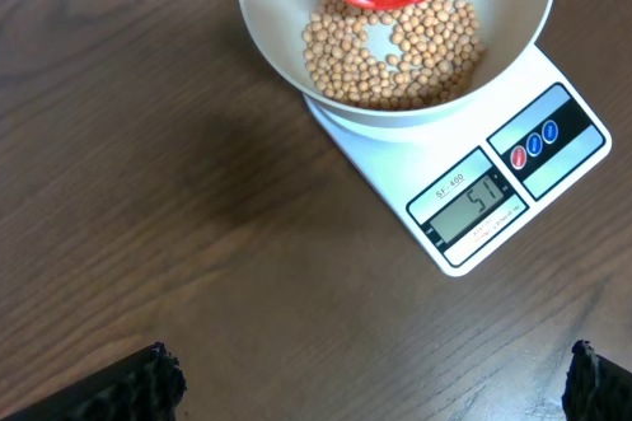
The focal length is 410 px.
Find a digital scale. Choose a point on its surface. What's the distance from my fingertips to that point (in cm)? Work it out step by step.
Where the fingertips would meet: pixel (372, 375), depth: about 9.5 cm
Digital scale: pixel (467, 172), depth: about 28.6 cm
Ahead = object depth - fingertip depth = 28.6 - 9.5 = 19.1 cm
Right of the fingertips: about 6.4 cm
Down from the fingertips: about -7.3 cm
Straight-line distance = sqrt(ahead^2 + right^2 + down^2) = sqrt(19.1^2 + 6.4^2 + (-7.3)^2) = 21.4 cm
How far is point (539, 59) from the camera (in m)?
0.293
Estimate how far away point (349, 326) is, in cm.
29.5
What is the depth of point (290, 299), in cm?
29.9
